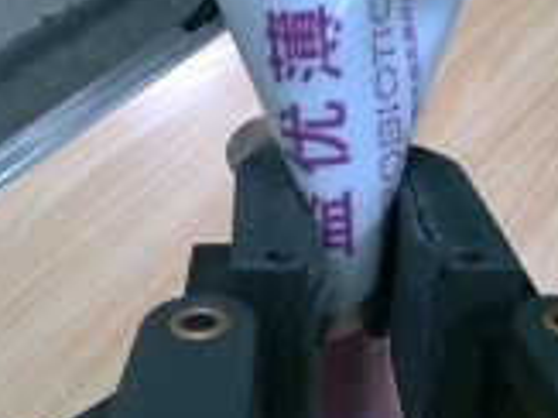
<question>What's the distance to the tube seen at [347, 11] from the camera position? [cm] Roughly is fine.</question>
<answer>8</answer>
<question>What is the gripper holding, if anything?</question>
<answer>A white tube with purple lettering</answer>
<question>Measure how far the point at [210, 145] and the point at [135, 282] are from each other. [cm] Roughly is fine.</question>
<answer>8</answer>
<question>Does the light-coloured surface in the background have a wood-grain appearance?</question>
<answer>Yes, it does.</answer>
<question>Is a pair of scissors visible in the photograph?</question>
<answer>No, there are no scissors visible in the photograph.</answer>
